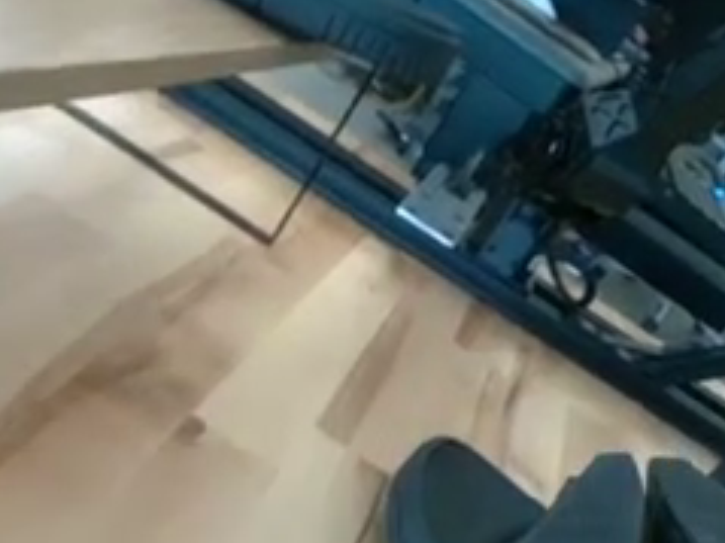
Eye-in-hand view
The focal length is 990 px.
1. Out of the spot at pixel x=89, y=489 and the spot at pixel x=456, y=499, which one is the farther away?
Out of the spot at pixel x=89, y=489 and the spot at pixel x=456, y=499, the one further from the camera is the spot at pixel x=456, y=499.
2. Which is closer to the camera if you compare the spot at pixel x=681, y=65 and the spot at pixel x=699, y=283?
When the spot at pixel x=681, y=65 and the spot at pixel x=699, y=283 are compared by distance to the camera, the closer is the spot at pixel x=681, y=65.
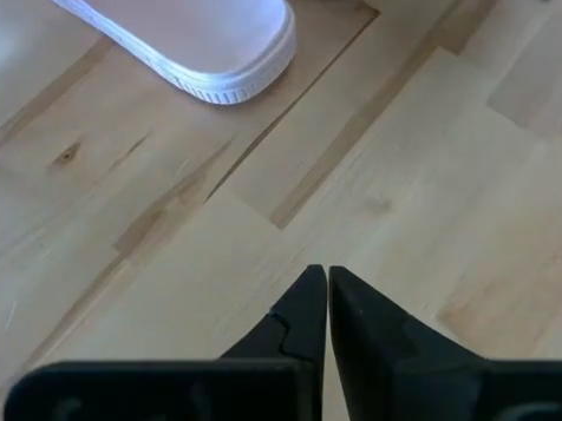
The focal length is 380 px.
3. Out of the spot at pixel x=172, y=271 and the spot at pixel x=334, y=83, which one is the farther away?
Out of the spot at pixel x=172, y=271 and the spot at pixel x=334, y=83, the one further from the camera is the spot at pixel x=334, y=83.
